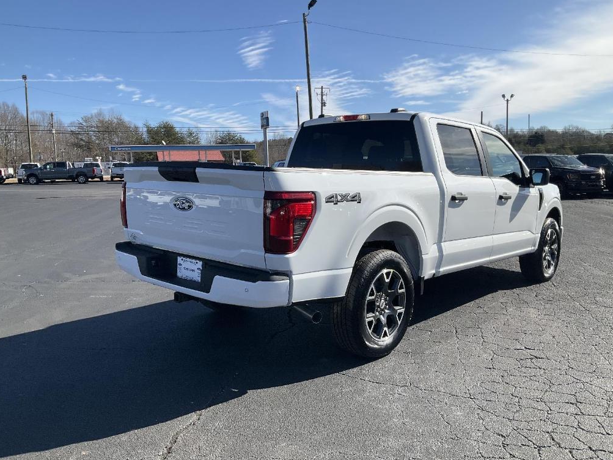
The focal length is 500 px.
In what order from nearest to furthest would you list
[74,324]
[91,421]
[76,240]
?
[91,421] → [74,324] → [76,240]

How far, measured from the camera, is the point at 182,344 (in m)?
4.42

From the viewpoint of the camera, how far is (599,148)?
59.5 meters

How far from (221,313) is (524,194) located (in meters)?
3.73

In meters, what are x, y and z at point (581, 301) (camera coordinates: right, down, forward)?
(3.10, 0.80, 5.61)

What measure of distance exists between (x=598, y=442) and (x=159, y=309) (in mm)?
4196

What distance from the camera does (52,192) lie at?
87.5ft

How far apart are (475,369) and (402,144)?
84.6 inches

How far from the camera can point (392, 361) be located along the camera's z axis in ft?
13.2

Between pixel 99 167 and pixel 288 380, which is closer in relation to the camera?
pixel 288 380

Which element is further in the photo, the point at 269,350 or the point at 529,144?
the point at 529,144

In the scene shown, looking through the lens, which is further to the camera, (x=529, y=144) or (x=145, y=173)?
(x=529, y=144)

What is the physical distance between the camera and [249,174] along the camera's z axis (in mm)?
3294

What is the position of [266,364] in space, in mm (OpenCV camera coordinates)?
(-316, 1071, 3965)

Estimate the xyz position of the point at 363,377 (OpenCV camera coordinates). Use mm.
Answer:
(424, 1101, 3722)

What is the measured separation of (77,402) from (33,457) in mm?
623

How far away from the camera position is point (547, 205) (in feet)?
20.9

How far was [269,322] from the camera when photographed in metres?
4.98

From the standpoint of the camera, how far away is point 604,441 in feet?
9.23

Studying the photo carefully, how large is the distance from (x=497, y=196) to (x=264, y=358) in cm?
304

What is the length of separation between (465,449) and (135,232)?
3102mm

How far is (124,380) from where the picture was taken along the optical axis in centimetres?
367

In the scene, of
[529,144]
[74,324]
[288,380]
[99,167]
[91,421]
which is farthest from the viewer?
[529,144]
